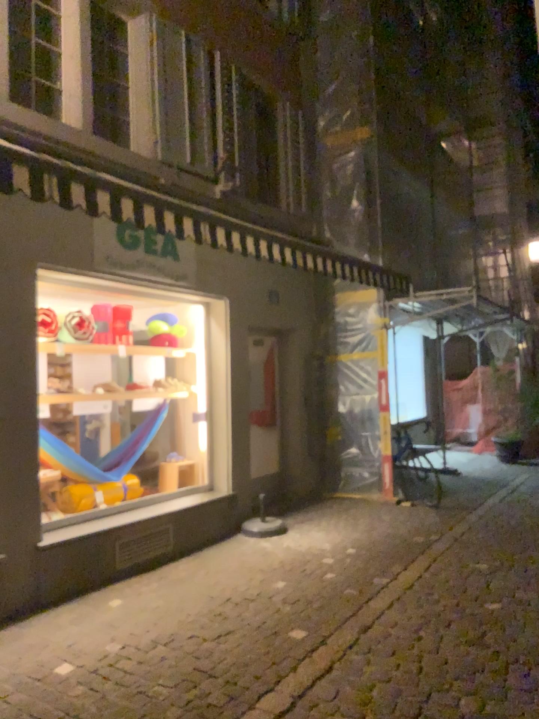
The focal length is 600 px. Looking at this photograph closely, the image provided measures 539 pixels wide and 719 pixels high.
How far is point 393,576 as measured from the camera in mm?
4668

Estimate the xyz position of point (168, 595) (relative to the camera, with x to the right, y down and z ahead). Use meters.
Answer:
(-0.72, 1.76, 4.38)

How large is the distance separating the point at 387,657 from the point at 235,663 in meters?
0.86

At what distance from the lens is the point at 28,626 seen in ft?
12.7

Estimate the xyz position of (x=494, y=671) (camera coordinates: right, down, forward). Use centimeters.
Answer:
(120, 170, 322)

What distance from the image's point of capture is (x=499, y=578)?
449cm

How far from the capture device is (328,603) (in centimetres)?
418

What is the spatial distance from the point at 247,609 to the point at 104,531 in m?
1.33

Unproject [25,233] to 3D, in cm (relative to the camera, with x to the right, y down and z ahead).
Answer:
(-175, -85, 435)

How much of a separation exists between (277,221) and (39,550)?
299cm

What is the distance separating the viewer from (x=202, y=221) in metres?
4.01

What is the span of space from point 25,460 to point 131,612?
128cm

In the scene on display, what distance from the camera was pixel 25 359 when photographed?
428 centimetres

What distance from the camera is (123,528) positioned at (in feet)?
15.9

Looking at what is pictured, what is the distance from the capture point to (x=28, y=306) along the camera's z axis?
430cm

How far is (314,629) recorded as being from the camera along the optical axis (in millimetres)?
3799
